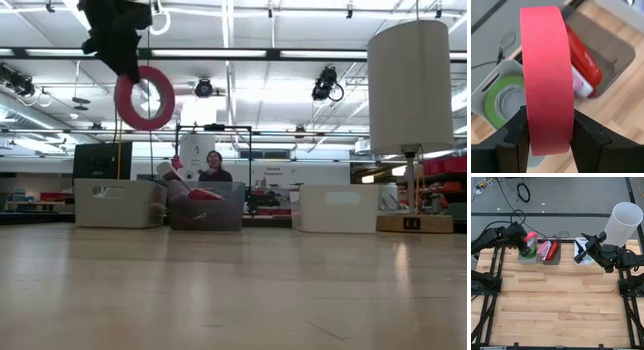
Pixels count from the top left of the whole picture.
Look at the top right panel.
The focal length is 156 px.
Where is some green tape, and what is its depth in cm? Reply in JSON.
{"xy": [502, 98], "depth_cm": 35.7}
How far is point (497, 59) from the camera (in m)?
1.391
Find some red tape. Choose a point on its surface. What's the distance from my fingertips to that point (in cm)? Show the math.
Where the fingertips would meet: at (549, 115), depth ≈ 11.0 cm
Red tape: at (545, 72), depth ≈ 7.9 cm
Forward = object depth − fingertip depth = 7.9 − 11.0 = -3.1 cm
Right of the fingertips ≈ -0.5 cm
Down from the fingertips ≈ -2.7 cm
Straight-line distance = √(forward² + right² + down²) = √((-3.1)² + (-0.5)² + (-2.7)²) = 4.1 cm
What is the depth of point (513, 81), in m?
0.348
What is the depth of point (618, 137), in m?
0.064
